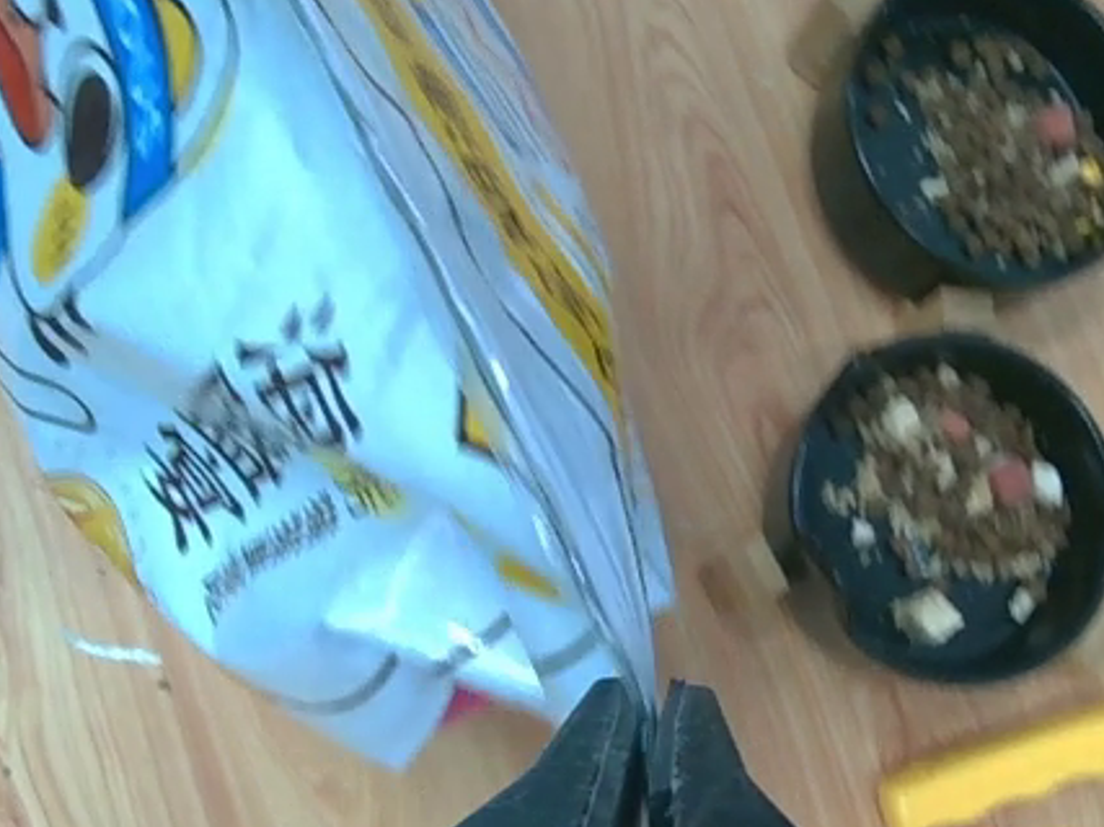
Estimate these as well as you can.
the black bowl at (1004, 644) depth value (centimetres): 41
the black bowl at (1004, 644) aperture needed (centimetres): 11
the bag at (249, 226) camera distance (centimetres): 18
